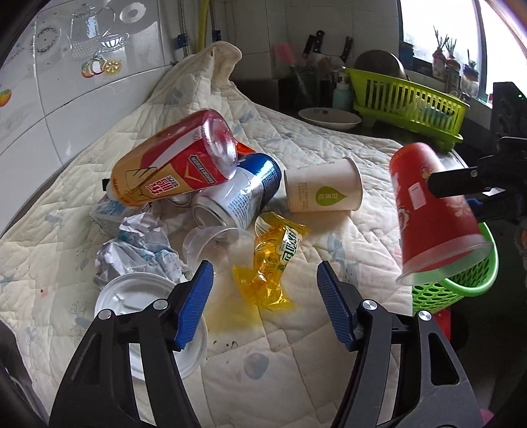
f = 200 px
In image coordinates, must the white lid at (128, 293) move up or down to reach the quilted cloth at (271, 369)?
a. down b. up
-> a
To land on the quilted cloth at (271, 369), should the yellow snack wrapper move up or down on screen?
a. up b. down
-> b
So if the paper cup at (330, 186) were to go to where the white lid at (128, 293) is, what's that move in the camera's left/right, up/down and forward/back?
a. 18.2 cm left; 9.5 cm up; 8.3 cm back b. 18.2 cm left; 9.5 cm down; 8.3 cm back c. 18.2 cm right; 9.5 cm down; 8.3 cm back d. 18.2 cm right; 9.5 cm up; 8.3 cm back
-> b
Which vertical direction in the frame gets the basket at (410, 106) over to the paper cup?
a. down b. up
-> a
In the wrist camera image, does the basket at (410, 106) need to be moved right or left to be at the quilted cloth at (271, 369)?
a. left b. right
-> a
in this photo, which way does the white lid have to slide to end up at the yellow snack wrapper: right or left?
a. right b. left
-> a
